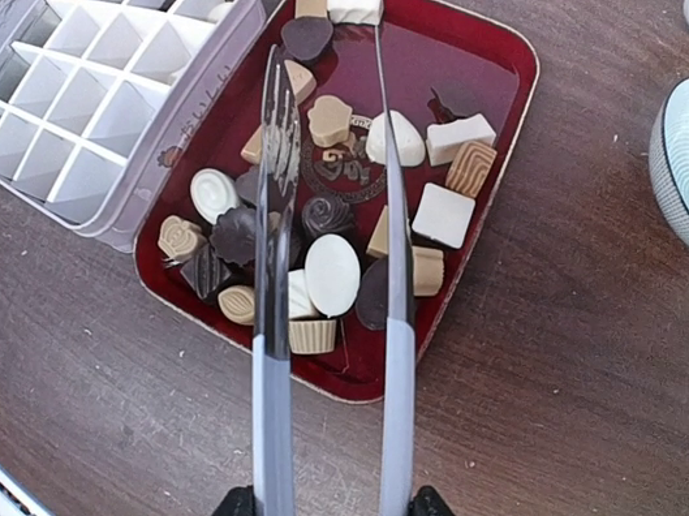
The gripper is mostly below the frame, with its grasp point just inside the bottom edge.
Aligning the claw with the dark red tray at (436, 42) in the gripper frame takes 7 cm to the right and 12 cm up.
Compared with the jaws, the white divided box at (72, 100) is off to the left.
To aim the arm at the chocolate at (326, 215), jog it 0 cm to the left and 2 cm up.
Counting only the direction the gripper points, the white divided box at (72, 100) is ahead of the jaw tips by 19 cm.
